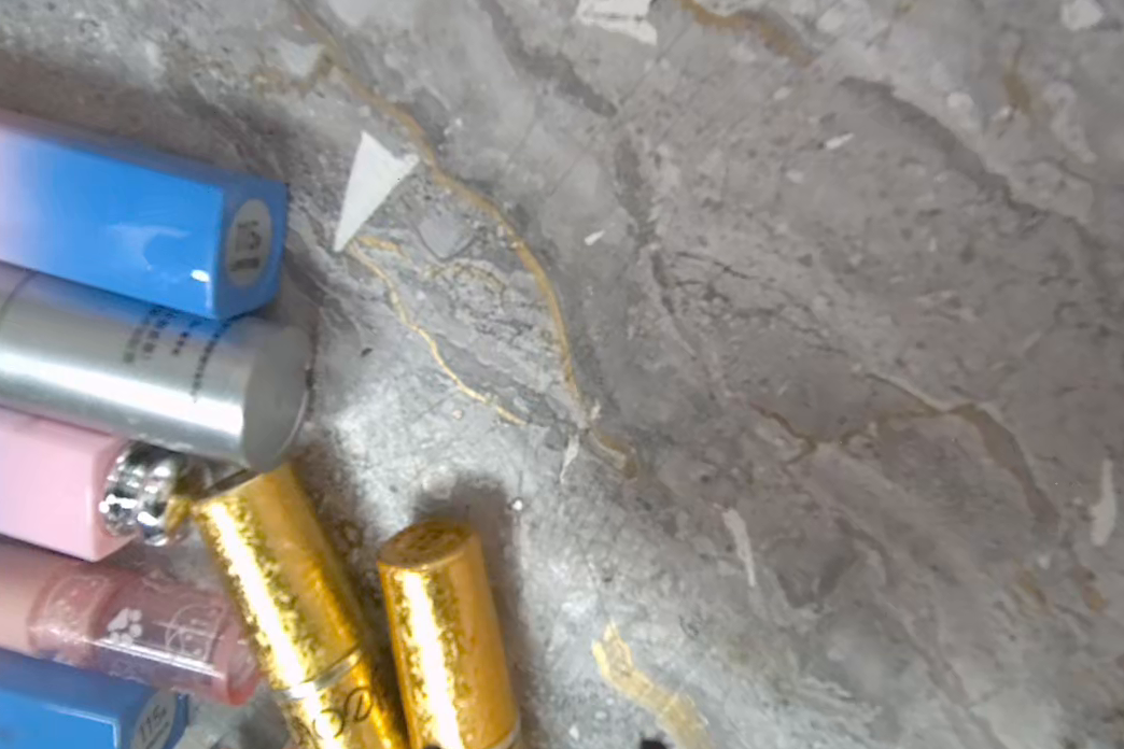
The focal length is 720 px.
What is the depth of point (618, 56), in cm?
10.8
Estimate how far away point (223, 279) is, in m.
0.110
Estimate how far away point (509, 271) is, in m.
0.118
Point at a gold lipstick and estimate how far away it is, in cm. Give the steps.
Position in the image: (458, 700)
Edges: (411, 742), (519, 721)
Size in the image = sqrt((519 - 411)^2 + (742 - 721)^2) = 110 px
True size ≈ 1.8 cm
Depth = focal length * true size / size in the image = 720 * 1.8 / 110 = 11.8 cm
